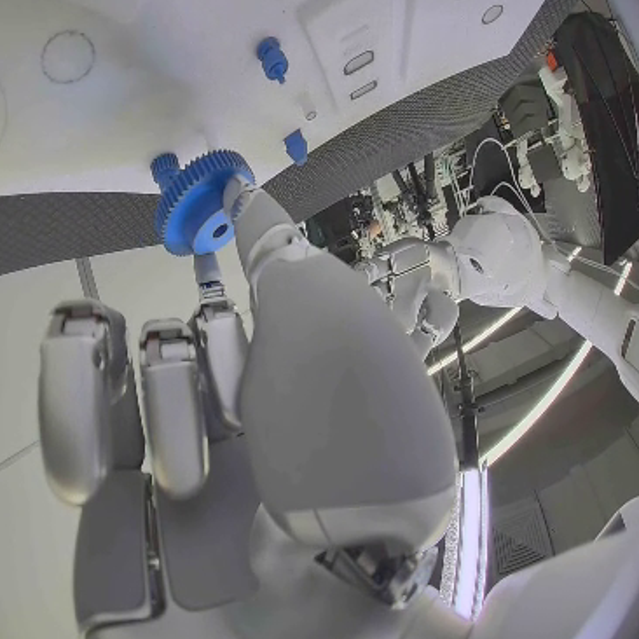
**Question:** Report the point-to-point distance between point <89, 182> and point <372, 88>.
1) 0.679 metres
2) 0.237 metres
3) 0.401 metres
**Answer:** 2)

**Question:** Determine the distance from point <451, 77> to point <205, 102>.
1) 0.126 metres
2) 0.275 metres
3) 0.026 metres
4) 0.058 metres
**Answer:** 2)

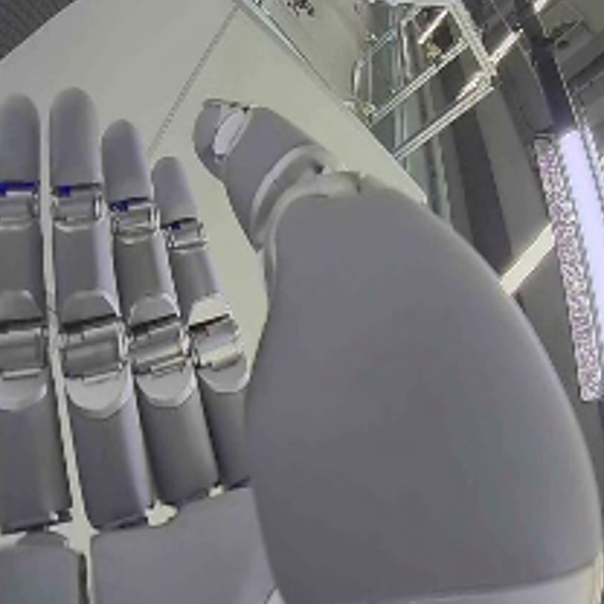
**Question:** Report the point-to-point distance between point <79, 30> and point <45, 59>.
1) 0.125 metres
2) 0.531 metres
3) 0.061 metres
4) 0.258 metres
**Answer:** 1)

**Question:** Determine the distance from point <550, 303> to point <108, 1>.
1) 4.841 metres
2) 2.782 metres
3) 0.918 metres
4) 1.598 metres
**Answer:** 2)

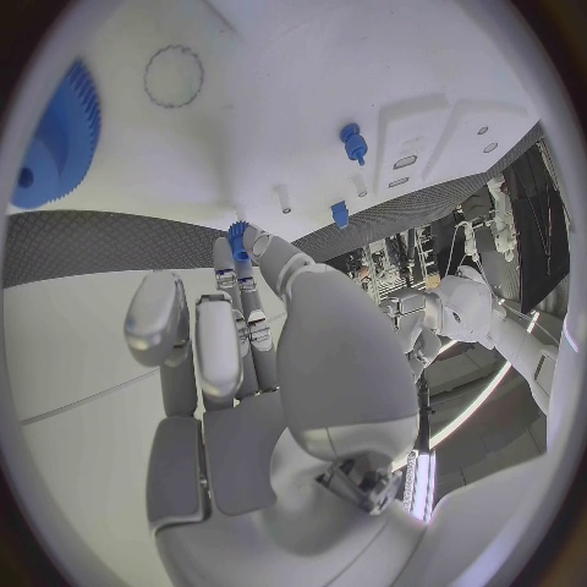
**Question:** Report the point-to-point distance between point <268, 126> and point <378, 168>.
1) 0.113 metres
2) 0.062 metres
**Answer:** 1)

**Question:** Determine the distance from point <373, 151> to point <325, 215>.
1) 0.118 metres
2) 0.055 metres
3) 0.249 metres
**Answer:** 1)

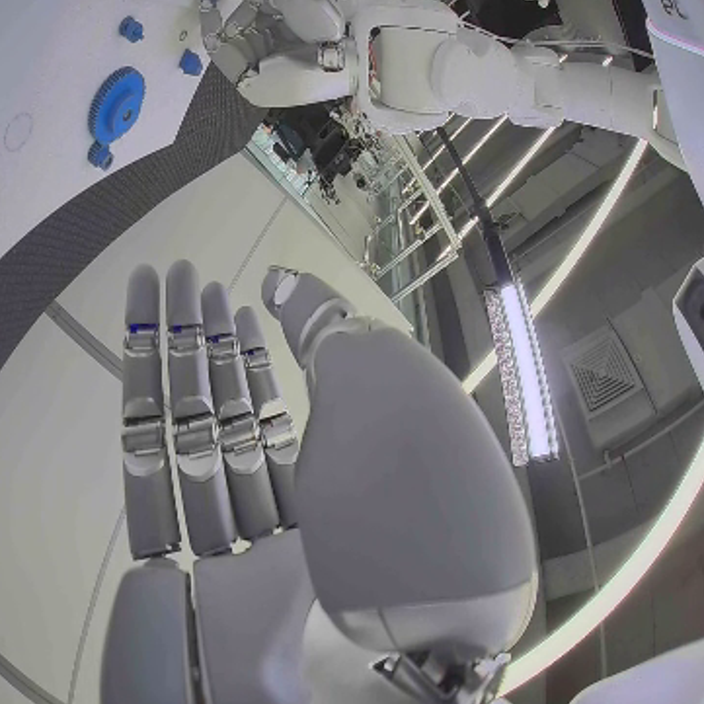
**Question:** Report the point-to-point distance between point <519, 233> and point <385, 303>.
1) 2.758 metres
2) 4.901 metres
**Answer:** 1)

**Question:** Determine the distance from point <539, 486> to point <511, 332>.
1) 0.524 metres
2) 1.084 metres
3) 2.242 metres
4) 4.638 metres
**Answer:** 3)

